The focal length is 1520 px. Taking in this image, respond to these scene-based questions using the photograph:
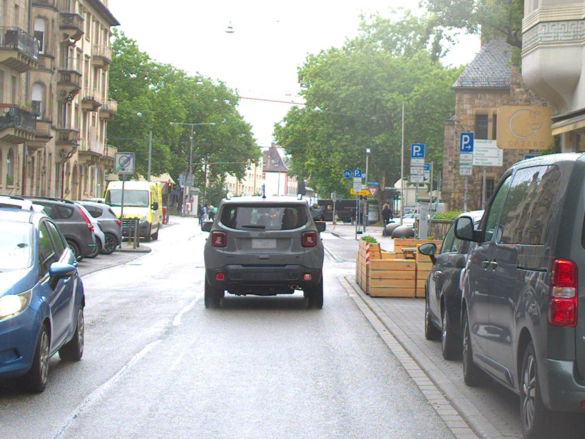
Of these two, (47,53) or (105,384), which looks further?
(47,53)

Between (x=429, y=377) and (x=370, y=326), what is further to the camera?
(x=370, y=326)

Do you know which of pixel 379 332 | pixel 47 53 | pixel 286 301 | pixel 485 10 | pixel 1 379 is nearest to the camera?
pixel 1 379

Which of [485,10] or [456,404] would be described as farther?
[485,10]

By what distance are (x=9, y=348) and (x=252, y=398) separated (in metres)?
1.92

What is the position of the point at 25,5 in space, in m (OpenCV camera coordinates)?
(-13.33, -10.61, 76.01)

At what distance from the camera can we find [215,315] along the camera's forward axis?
21.2 meters

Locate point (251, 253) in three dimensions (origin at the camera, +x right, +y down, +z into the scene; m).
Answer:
(-0.58, 0.49, 21.85)

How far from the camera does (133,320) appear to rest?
20264mm

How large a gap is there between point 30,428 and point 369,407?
9.10ft

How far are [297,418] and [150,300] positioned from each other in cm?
1354

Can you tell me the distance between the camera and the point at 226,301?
2178 centimetres

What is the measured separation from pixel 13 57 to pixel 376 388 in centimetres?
6229

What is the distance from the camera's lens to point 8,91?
7232 cm

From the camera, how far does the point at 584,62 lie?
29069mm

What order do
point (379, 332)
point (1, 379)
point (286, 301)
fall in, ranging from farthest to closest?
point (286, 301) > point (379, 332) > point (1, 379)

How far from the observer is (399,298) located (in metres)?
25.4

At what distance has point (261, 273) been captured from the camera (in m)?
21.8

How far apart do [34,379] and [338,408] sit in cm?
236

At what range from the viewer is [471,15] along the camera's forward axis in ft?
150

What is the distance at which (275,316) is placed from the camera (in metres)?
21.4

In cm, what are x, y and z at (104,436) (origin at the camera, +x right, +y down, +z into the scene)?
(-124, 142, 1003)

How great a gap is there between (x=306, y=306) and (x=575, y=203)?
1398 cm
